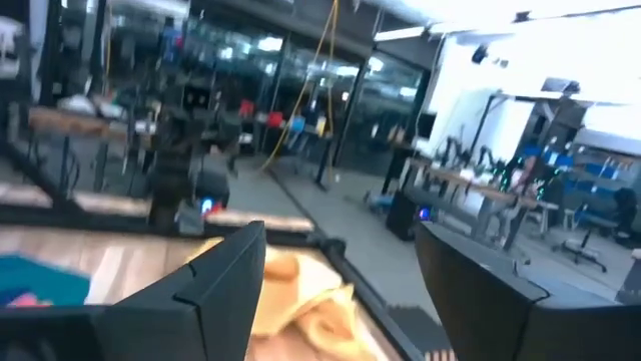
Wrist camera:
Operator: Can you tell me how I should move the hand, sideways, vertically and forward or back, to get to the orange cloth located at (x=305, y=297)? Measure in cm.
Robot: left 3.1, then down 28.5, then forward 30.3
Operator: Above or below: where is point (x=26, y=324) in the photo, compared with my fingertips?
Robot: below
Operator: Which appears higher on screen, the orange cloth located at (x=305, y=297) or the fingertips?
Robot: the fingertips
